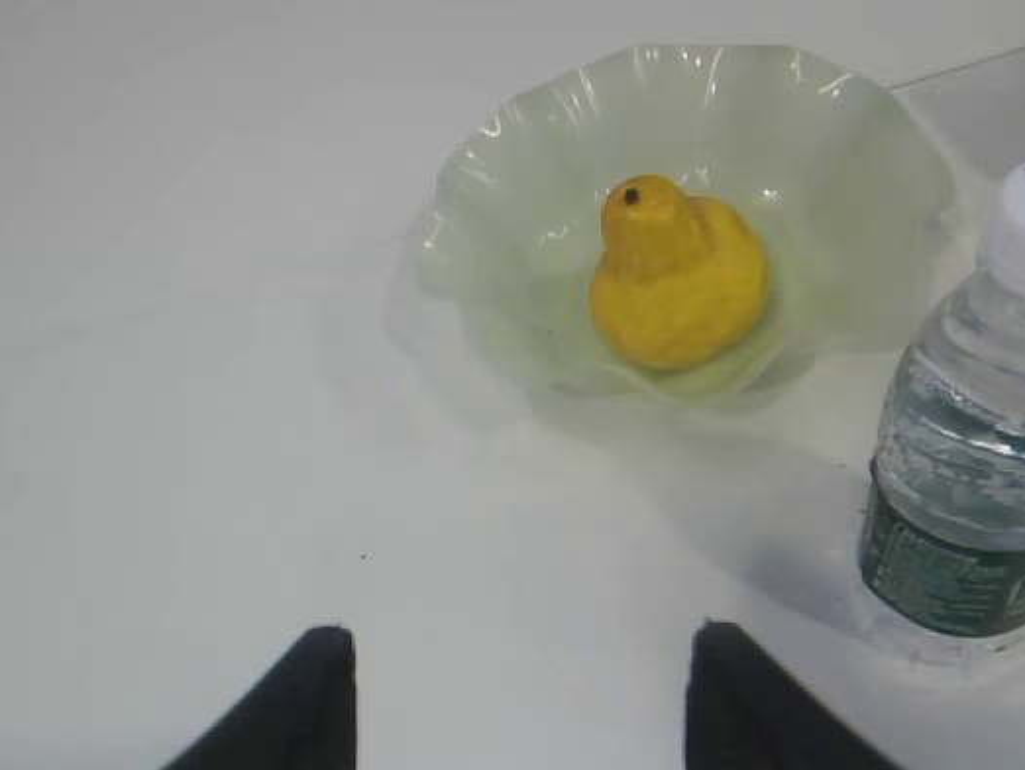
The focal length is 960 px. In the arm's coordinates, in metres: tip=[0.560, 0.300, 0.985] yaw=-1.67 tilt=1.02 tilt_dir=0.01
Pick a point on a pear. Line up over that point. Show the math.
Pear: at (676, 275)
Going straight down, the gripper lands: below the picture
Error right in the picture ≈ 0.037 m
Error up in the picture ≈ 0.232 m
Picture right, in the arm's axes = (cos(yaw), sin(yaw)) = (cos(-1.67), sin(-1.67)) = (-0.099, -0.995)
Picture up, in the arm's axes = (-sin(yaw), cos(yaw)) = (0.995, -0.099)
Move = error right × picture right + error up × picture up = 0.037 × (-0.099, -0.995) + 0.232 × (0.995, -0.099) = (0.227, -0.060) m
New position = tip + move = (0.560, 0.300) + (0.227, -0.060) = (0.787, 0.240) m
Length of the move = √(0.227² + (-0.060)²) = 0.235 m
Already lined up (within 0.02 m)? 0.235 ≥ 0.02, so no
